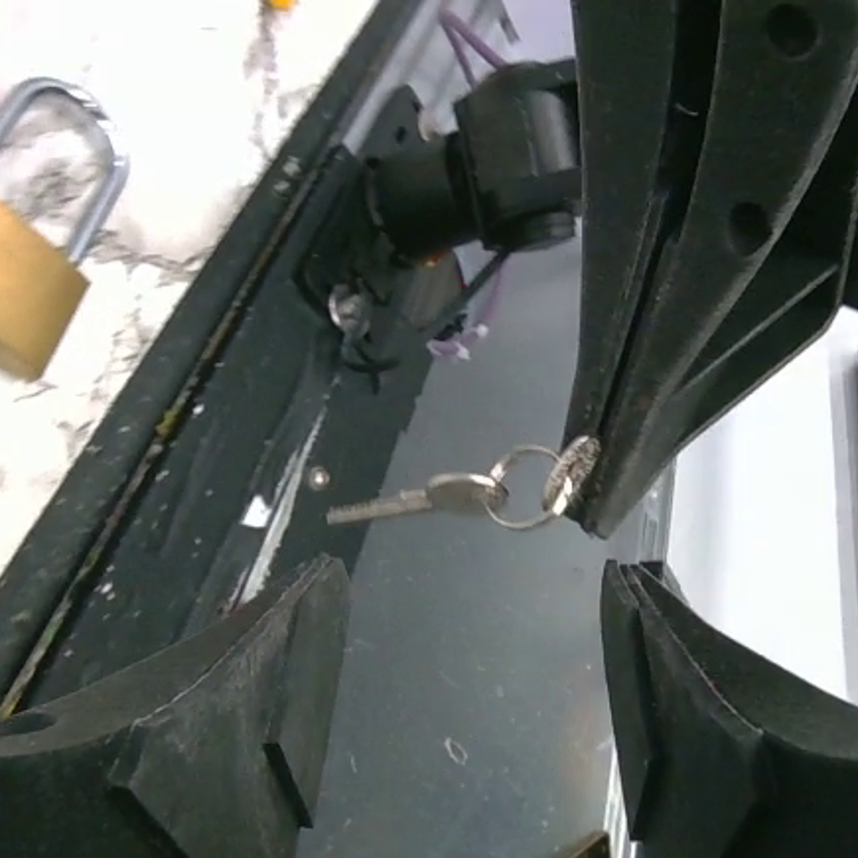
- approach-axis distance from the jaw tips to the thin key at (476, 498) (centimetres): 2.4
